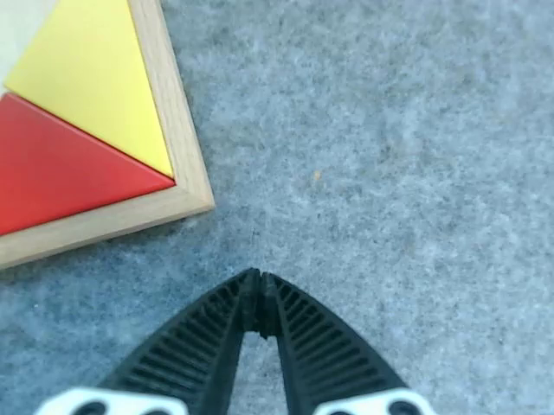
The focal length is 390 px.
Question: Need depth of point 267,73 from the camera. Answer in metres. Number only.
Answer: 0.147

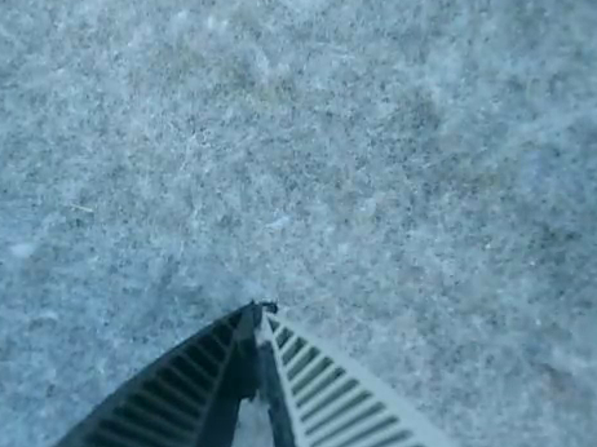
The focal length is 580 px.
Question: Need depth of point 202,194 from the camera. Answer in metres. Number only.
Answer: 0.139

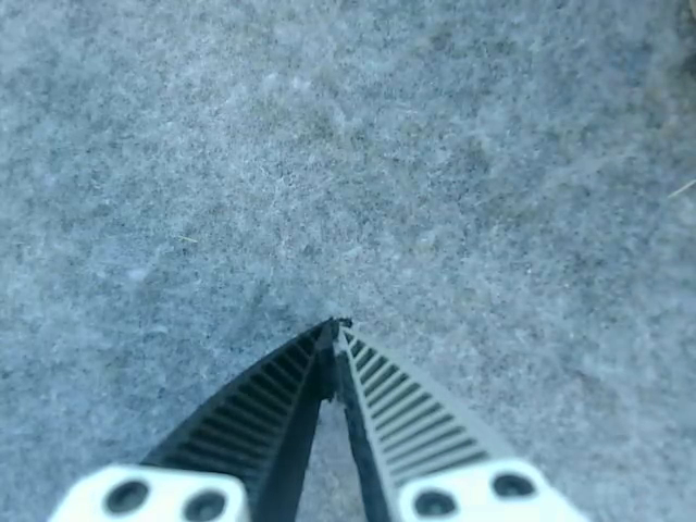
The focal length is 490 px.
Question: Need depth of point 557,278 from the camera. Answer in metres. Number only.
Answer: 0.131

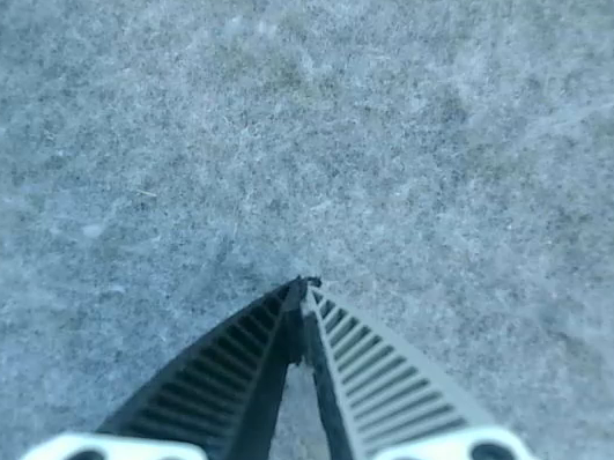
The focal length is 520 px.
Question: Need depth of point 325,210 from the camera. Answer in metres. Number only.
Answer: 0.136

